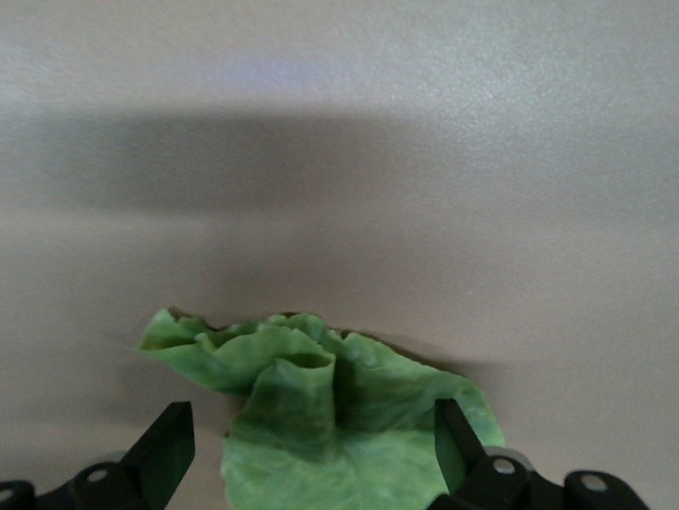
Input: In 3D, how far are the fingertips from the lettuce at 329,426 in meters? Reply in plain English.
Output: Approximately 0.017 m.
